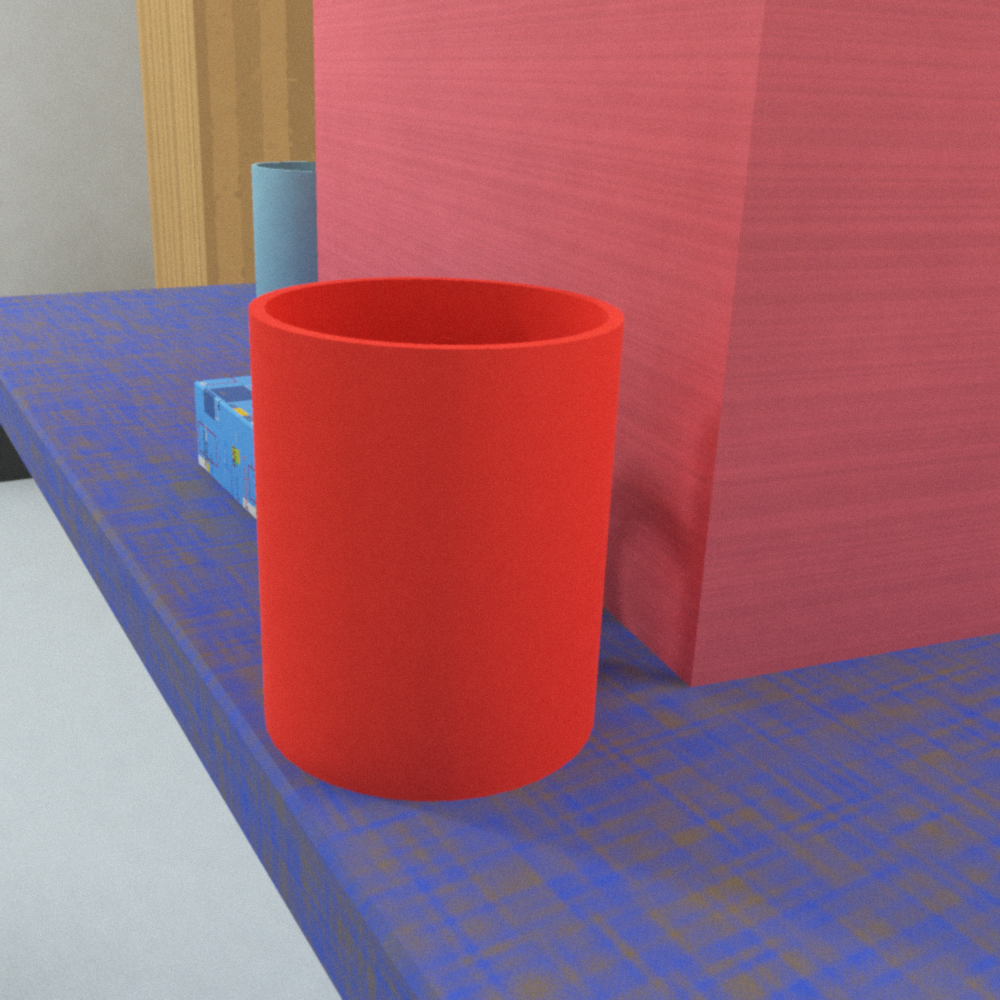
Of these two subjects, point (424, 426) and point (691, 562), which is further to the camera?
point (691, 562)

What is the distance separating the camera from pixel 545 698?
0.726 feet

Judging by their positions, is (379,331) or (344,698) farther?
(379,331)

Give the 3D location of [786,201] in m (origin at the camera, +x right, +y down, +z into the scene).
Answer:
(0.058, -0.061, 0.230)

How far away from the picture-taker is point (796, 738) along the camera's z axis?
246 millimetres

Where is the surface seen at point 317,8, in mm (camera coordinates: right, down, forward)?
(-86, -231, 531)

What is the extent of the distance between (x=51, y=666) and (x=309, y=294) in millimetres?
1563

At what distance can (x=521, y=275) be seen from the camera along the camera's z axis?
335mm

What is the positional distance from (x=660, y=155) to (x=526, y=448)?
94mm

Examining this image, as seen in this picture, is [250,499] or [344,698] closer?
[344,698]

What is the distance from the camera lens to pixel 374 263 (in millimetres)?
482

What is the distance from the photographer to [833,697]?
26.3cm

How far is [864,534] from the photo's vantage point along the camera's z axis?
26.9 centimetres

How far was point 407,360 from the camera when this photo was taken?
18.9 centimetres

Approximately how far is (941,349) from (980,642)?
0.270 feet

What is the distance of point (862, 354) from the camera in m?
0.251

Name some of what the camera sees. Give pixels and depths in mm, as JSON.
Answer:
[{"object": "mug", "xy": [432, 527], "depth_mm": 200}]

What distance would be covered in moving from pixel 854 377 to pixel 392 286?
0.105 metres
